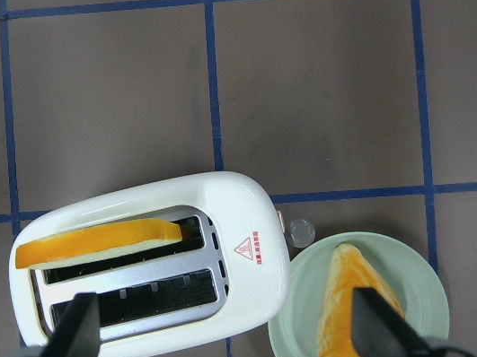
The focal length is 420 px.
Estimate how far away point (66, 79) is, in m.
0.493
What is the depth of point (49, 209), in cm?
49.5
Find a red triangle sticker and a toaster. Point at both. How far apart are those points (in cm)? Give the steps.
Red triangle sticker: pixel (244, 248), depth ≈ 32.0 cm
Toaster: pixel (208, 287), depth ≈ 33.7 cm
Gap in the image plane ≈ 4.5 cm
Depth gap = 33.7 - 32.0 = 1.7 cm
Total distance = √(gap in the image plane² + depth gap²) = √(4.5² + 1.7²) = 4.8 cm
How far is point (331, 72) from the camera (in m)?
0.485
